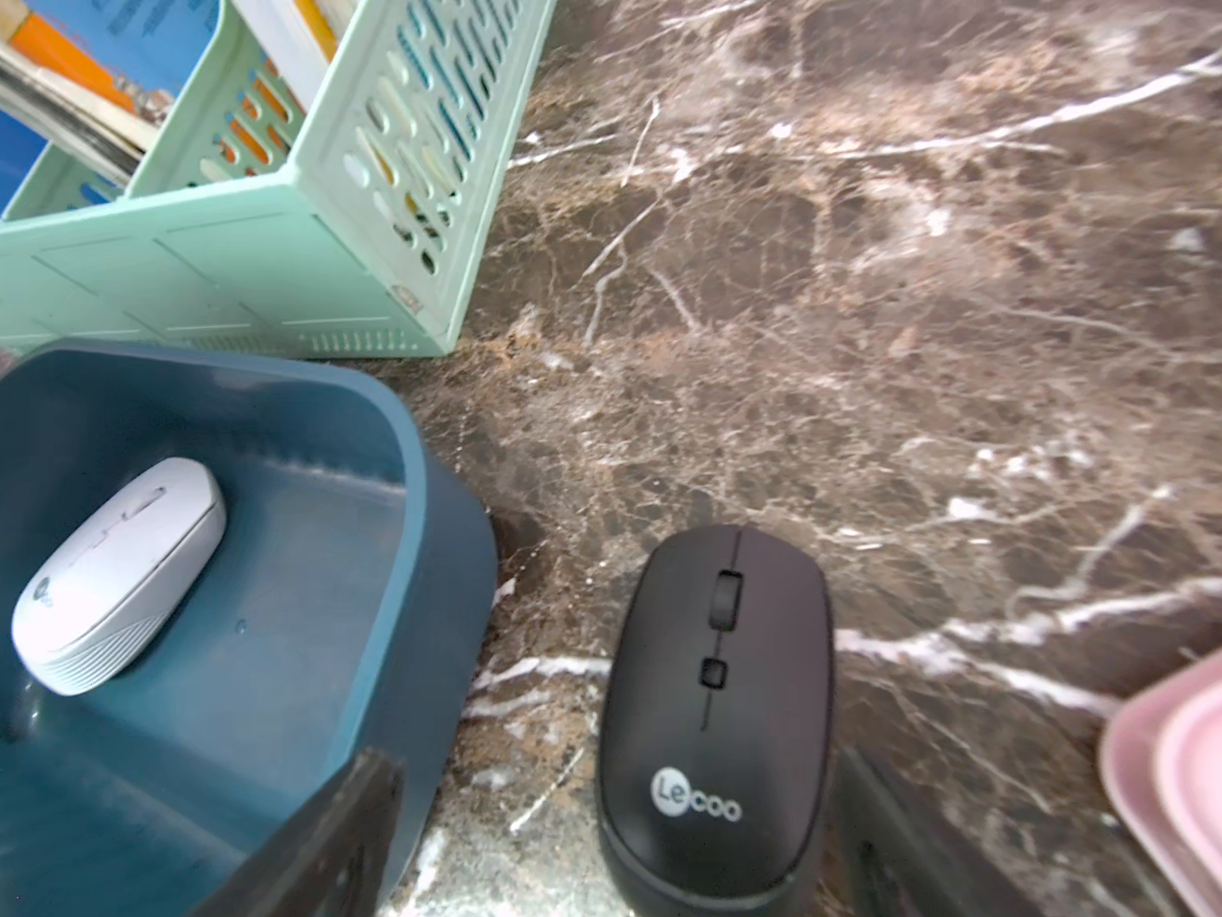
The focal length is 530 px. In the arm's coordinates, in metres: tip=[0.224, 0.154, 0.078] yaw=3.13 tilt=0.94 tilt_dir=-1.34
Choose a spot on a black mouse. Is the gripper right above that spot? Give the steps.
Black mouse: at (719, 688)
Where the gripper would land: (658, 773)
Gap right in the image ≈ 0.016 m
Gap up in the image ≈ 0.017 m
Image right, in the arm's axes = (cos(yaw), sin(yaw)) = (cos(3.13), sin(3.13)) = (-1.000, 0.012)
Image up, in the arm's axes = (-sin(yaw), cos(yaw)) = (-0.012, -1.000)
Move = gap right × image right + gap up × image up = 0.016 × (-1.000, 0.012) + 0.017 × (-0.012, -1.000) = (-0.016, -0.017) m
Goal = tip + move = (0.224, 0.154) + (-0.016, -0.017) = (0.208, 0.137) m
Distance to move = √((-0.016)² + (-0.017)²) = 0.023 m
Lined up (within 0.02 m)? 0.023 ≥ 0.02, so no
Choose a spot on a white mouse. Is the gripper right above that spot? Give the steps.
White mouse: at (107, 589)
Where the gripper would land: (658, 773)
Gap right in the image ≈ -0.226 m
Gap up in the image ≈ 0.056 m
Image right, in the arm's axes = (cos(yaw), sin(yaw)) = (cos(3.13), sin(3.13)) = (-1.000, 0.012)
Image up, in the arm's axes = (-sin(yaw), cos(yaw)) = (-0.012, -1.000)
Move = gap right × image right + gap up × image up = -0.226 × (-1.000, 0.012) + 0.056 × (-0.012, -1.000) = (0.225, -0.059) m
Goal = tip + move = (0.224, 0.154) + (0.225, -0.059) = (0.449, 0.095) m
Distance to move = √(0.225² + (-0.059)²) = 0.233 m
Lined up (within 0.02 m)? 0.233 ≥ 0.02, so no
